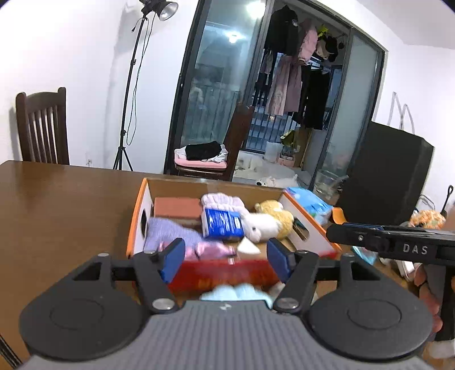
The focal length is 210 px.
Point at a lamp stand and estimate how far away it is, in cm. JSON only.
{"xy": [124, 150], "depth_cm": 159.8}
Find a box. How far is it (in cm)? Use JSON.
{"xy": [195, 276], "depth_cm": 25.1}
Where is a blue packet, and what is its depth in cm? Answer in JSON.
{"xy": [223, 225], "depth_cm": 38.0}
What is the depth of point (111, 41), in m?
1.156
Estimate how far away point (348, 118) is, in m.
2.152
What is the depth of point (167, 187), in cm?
43.1
